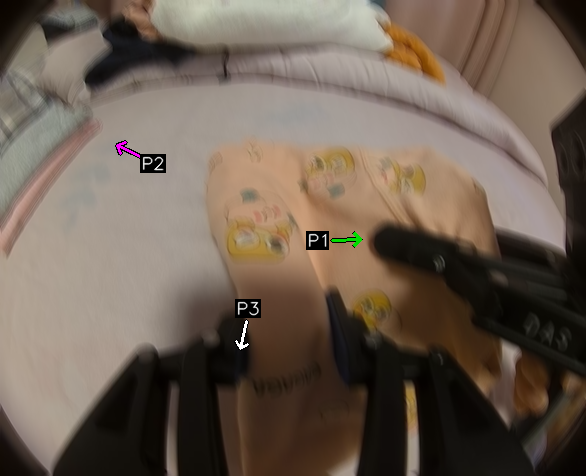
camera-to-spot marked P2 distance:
8.1 inches
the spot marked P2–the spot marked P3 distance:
11.6 inches
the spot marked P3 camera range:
3.0 inches
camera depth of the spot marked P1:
4.8 inches
